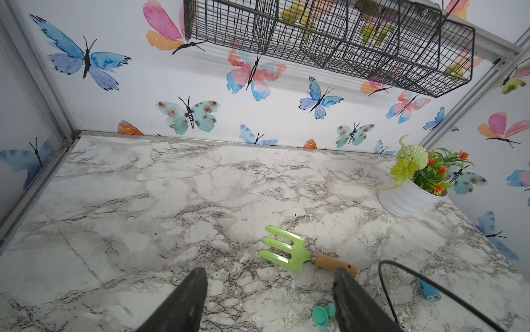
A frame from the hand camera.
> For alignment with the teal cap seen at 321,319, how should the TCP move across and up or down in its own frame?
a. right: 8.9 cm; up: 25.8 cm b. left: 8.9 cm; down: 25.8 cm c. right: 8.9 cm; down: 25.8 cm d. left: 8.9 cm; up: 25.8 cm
c.
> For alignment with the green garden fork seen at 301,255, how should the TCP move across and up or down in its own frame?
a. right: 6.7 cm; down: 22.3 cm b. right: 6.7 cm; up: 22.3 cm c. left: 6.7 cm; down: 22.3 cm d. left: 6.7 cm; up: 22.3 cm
a.
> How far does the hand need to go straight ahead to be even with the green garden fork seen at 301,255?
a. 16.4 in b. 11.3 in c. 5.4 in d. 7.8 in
d.
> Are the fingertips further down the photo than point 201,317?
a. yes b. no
b.
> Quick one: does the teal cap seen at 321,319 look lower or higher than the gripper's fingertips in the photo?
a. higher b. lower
b.
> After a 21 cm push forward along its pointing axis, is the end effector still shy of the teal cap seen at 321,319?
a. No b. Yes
a.
